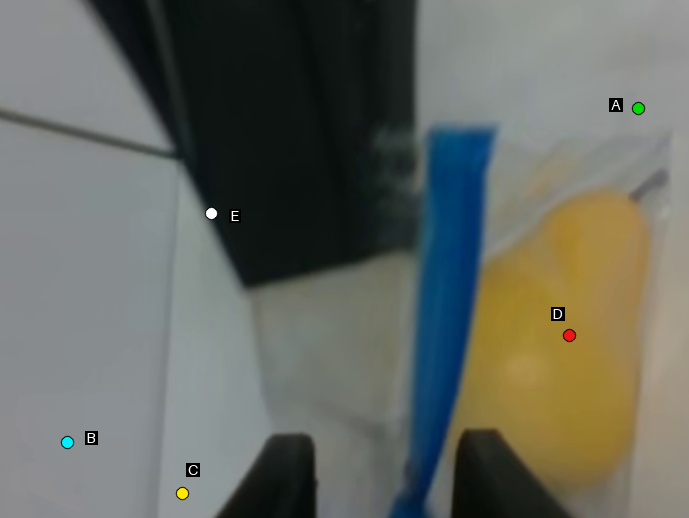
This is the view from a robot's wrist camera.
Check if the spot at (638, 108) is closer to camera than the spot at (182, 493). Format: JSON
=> {"estimate": true}
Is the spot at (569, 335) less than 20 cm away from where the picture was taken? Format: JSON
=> {"estimate": false}
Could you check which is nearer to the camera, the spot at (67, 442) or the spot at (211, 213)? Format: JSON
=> {"estimate": "spot at (211, 213)"}
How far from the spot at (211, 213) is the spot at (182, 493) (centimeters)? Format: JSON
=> {"estimate_cm": 39.4}
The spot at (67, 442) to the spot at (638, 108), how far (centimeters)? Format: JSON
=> {"estimate_cm": 34.8}
